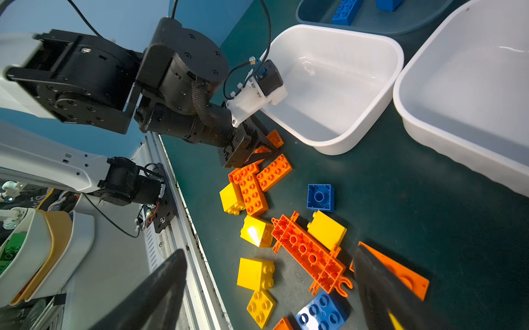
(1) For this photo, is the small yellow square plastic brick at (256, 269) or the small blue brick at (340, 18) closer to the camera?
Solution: It looks like the small yellow square plastic brick is nearer.
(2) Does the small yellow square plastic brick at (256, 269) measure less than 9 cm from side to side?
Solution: yes
